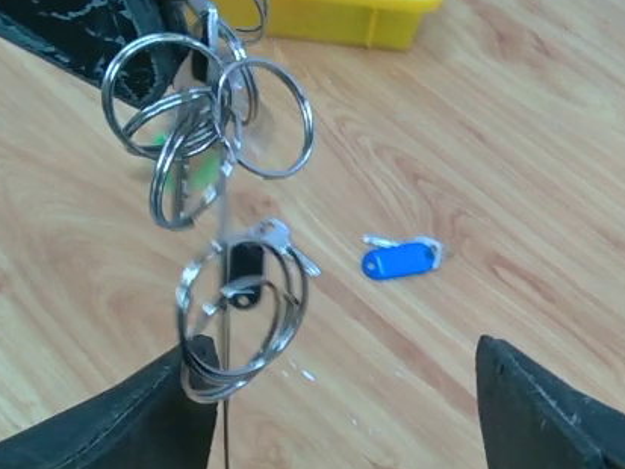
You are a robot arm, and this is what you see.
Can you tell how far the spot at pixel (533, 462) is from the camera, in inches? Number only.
3.8

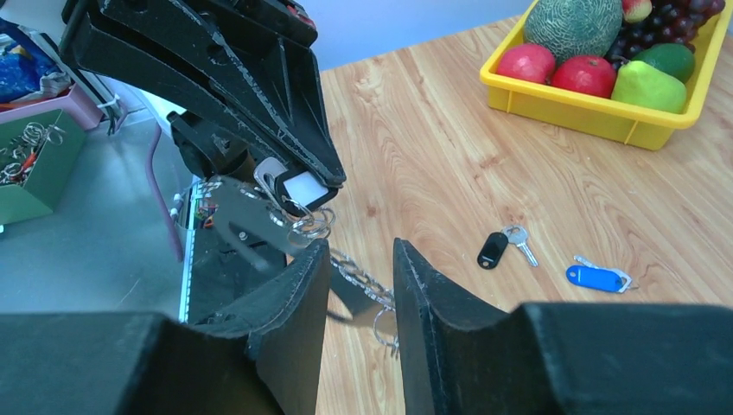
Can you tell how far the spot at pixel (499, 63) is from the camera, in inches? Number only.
20.3

